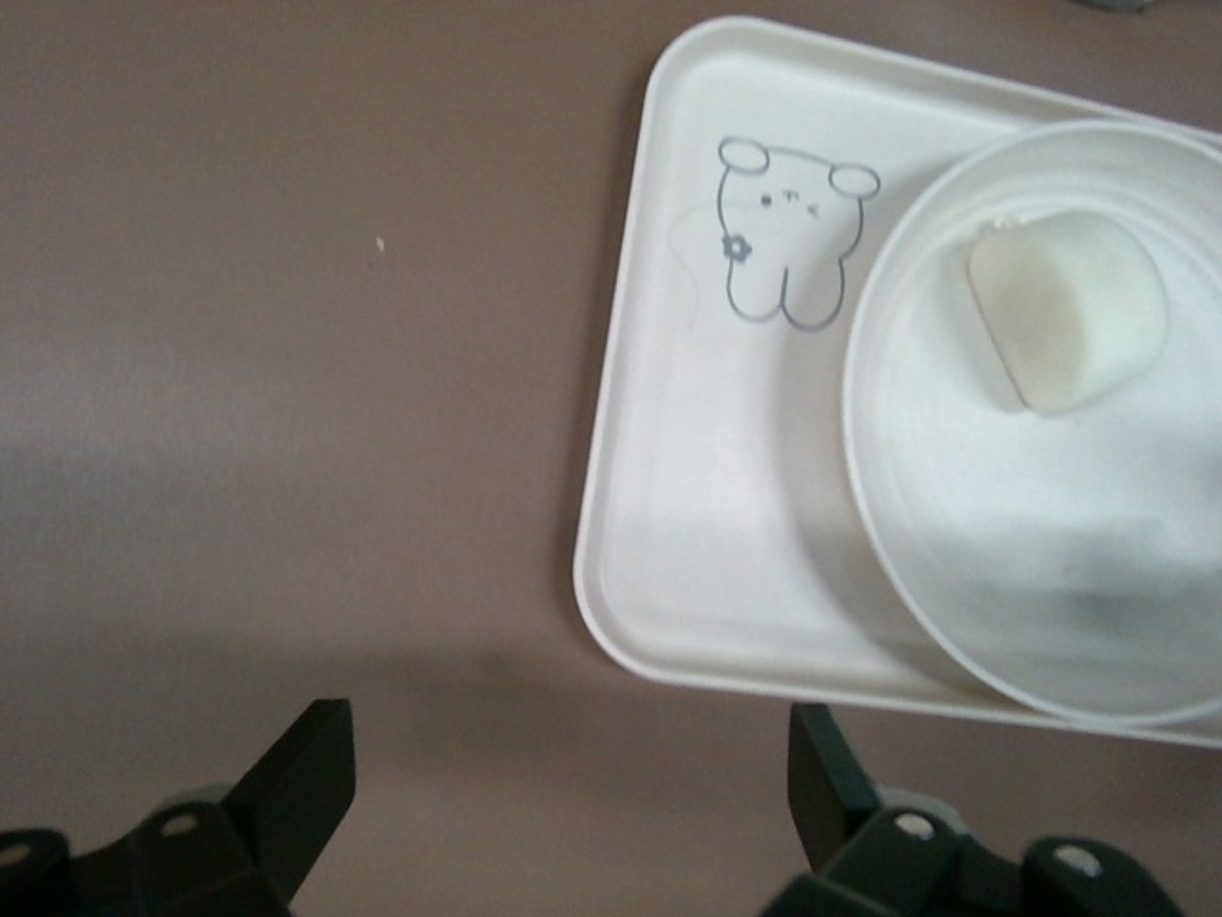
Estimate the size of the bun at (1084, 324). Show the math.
Actual size ≈ 6.3 cm
Edges: (1033, 221), (1116, 389)
Size in pixels = √((1116 - 1033)² + (389 - 221)²) = 187 px
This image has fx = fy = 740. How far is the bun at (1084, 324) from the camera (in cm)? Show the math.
Depth = focal length × actual size / size in pixels = 740 × 6.3 / 187 = 24.9 cm
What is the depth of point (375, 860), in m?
0.22
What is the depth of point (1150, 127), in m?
0.26
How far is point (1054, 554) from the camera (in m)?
0.26
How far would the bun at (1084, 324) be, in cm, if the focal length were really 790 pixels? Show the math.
Depth = focal length × actual size / size in pixels = 790 × 6.3 / 187 = 26.6 cm
